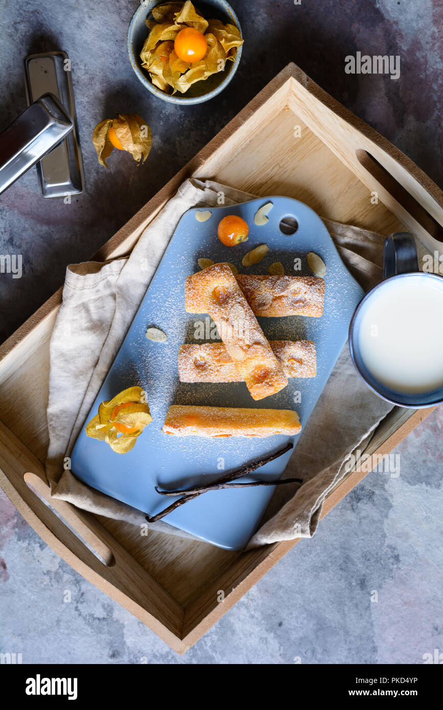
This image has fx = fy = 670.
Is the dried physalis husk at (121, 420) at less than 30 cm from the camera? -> no
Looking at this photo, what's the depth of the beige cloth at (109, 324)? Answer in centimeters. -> about 47.3 cm
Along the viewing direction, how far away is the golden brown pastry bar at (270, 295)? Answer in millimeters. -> about 453 mm
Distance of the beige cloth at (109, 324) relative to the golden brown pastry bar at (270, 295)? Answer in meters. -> about 0.117 m
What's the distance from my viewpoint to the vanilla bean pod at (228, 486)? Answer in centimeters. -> about 45.9 cm
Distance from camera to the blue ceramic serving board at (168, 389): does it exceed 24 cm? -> yes
